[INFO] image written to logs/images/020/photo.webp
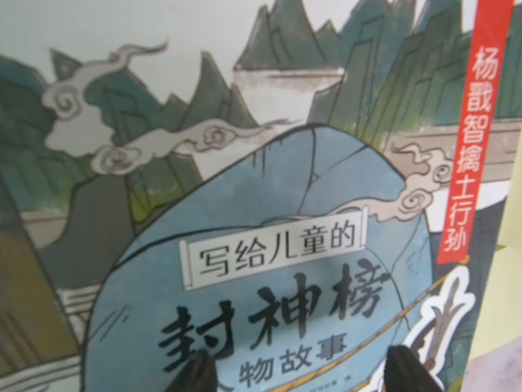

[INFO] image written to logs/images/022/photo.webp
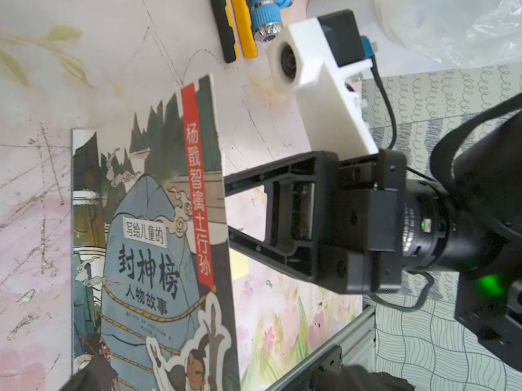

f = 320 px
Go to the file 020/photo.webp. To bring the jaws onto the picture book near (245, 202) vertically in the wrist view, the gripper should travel 5 centimetres up.
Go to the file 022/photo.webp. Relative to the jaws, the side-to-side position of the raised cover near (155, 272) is 4 centimetres left.
